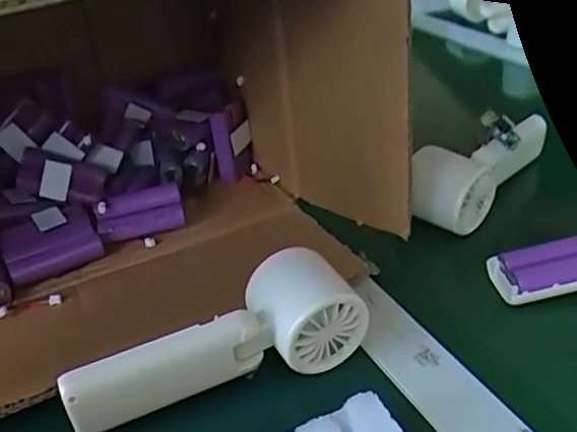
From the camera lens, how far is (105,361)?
1.023ft

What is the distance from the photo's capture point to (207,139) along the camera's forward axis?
1.719 feet

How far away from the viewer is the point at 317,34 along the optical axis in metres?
0.430

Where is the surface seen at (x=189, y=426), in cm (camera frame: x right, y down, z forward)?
(-5.6, 12.0, 34.8)

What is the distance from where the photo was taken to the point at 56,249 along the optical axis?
17.52 inches

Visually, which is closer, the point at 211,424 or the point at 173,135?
the point at 211,424

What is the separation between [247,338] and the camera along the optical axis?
1.088ft

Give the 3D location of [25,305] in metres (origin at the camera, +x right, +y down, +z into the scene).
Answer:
(-0.176, 0.060, 0.410)

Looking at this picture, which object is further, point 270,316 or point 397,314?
point 397,314

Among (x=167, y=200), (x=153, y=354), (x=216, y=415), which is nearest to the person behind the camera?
(x=153, y=354)

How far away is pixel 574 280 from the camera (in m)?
0.390

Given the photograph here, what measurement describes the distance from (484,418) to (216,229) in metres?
0.242

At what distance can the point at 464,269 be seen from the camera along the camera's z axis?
1.551 feet

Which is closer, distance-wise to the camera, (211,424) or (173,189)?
(211,424)

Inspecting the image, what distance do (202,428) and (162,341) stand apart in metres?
0.065

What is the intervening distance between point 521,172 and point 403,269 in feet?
0.563

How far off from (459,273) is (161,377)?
0.827ft

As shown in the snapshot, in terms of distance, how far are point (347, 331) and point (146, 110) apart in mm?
283

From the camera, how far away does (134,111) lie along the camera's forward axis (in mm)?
531

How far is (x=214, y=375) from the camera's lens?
1.105 ft

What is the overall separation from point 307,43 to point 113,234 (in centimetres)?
20.1

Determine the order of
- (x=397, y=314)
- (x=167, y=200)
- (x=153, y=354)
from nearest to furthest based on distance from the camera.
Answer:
(x=153, y=354), (x=397, y=314), (x=167, y=200)

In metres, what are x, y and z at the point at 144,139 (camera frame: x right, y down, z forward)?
(-0.130, -0.069, 0.552)
